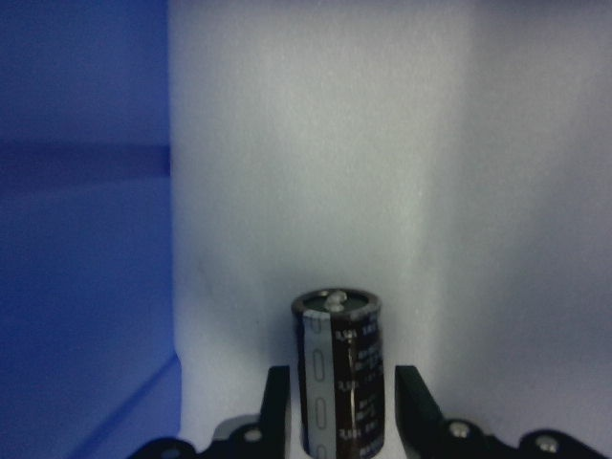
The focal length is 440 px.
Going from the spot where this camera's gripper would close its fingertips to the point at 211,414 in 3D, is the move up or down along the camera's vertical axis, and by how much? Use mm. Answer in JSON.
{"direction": "down", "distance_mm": 24}

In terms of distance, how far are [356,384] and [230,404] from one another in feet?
0.244

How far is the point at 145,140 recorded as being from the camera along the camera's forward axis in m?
0.159

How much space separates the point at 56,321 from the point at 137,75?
0.277ft

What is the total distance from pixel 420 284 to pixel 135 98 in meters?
0.125

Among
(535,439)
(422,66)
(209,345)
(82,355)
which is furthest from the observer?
(209,345)

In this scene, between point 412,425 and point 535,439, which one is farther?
point 412,425

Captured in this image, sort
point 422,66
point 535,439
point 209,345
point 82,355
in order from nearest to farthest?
point 535,439, point 82,355, point 422,66, point 209,345

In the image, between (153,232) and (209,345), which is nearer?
(153,232)

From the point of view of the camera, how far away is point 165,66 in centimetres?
16.9

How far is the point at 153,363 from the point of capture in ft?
0.563

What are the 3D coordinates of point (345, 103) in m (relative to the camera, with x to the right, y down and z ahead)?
(0.013, -0.046, 0.166)

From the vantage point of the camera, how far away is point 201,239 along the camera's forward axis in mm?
183

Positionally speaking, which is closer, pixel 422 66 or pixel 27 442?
pixel 27 442

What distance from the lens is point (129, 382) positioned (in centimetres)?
15.6

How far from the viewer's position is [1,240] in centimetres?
10.5

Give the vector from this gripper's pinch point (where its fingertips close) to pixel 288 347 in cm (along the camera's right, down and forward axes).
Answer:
(-2.1, -0.9, 2.7)

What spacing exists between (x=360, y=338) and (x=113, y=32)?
0.412ft

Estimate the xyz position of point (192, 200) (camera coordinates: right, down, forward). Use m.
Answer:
(-0.049, -0.011, 0.181)

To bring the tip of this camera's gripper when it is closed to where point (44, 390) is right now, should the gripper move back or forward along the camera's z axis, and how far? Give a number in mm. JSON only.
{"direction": "back", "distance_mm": 41}

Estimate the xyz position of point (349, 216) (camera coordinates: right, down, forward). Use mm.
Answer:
(15, -4, 174)

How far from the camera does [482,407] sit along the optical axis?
0.179 meters

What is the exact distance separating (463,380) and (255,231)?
103 mm

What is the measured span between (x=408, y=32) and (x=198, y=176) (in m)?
0.097

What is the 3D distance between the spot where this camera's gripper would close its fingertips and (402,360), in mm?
34

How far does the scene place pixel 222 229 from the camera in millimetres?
182

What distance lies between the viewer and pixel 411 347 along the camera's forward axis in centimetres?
17.9
